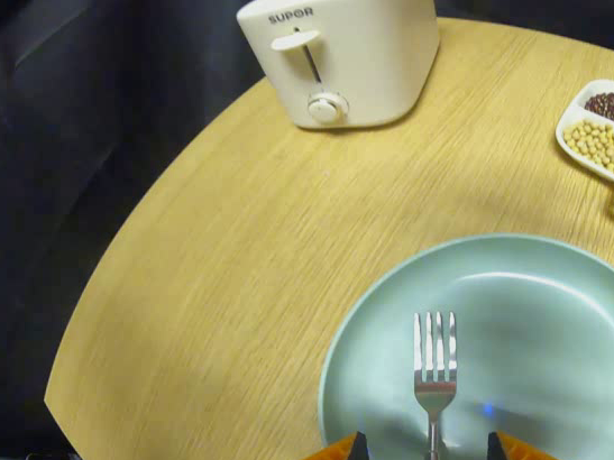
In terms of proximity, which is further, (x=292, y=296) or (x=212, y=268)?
(x=212, y=268)

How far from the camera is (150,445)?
0.852 feet

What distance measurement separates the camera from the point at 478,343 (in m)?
0.194

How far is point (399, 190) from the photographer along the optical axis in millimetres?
298

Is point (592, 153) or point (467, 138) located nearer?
point (592, 153)

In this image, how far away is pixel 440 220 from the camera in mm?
265

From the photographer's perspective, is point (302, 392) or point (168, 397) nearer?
point (302, 392)

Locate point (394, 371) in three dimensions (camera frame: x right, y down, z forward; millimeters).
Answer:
(50, 99, 204)

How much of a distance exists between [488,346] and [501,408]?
0.151ft

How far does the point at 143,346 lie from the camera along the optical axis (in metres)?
0.320

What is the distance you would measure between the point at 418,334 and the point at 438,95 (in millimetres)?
296

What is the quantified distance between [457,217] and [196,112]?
2.663 feet

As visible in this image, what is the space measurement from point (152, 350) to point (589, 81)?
1.881ft

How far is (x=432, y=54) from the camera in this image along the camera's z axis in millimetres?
370

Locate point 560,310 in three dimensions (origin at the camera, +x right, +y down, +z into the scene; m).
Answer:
(0.153, 0.053, 0.180)

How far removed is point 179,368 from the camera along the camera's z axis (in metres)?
0.287

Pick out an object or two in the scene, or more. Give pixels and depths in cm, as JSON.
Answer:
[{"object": "round pale-wood tabletop", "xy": [207, 300], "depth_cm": 31.2}, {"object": "slim steel fork", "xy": [433, 434], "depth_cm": 17.0}, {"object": "cream toaster", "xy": [341, 43], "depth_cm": 25.2}]

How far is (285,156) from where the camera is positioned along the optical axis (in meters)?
0.379
